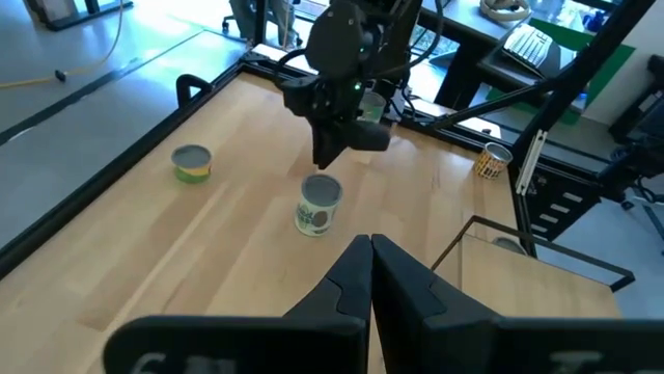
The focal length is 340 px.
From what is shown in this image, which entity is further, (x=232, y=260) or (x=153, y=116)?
(x=153, y=116)

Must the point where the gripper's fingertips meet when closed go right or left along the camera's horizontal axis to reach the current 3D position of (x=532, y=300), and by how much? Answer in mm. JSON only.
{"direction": "right", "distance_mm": 214}

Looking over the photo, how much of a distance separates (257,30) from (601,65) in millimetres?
2185

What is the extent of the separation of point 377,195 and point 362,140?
250 mm

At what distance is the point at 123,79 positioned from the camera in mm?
2168

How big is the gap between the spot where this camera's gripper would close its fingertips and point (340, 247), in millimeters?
452

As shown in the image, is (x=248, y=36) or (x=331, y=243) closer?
(x=331, y=243)

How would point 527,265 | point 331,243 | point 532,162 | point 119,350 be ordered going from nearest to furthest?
point 119,350, point 527,265, point 331,243, point 532,162

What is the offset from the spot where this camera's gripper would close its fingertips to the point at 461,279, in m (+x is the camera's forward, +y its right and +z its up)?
(0.270, 0.133, -0.082)

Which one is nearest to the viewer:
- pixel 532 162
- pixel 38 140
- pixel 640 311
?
pixel 532 162

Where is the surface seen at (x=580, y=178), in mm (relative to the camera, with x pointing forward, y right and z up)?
(833, 615, 31)

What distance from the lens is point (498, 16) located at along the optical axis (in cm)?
118.5

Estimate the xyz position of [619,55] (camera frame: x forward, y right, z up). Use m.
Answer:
(2.780, 2.384, 1.129)

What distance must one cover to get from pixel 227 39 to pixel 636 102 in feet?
12.033

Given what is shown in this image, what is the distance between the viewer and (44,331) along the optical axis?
0.382 m

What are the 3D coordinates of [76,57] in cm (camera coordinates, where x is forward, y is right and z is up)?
(220.9, -172.0, 88.3)

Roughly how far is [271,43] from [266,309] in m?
2.638

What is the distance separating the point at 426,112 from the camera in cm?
89.4

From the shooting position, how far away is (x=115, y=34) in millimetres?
2519

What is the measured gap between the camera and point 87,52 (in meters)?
2.277

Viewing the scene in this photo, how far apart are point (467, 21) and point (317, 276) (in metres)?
1.025

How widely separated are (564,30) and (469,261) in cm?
199.4

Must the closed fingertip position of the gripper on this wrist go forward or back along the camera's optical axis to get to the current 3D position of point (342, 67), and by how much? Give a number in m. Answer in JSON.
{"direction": "forward", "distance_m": 0.263}

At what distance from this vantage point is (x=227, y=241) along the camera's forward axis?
1.694 ft

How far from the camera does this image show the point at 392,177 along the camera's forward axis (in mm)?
711

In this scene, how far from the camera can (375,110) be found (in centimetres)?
75.2

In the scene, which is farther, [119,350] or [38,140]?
[38,140]
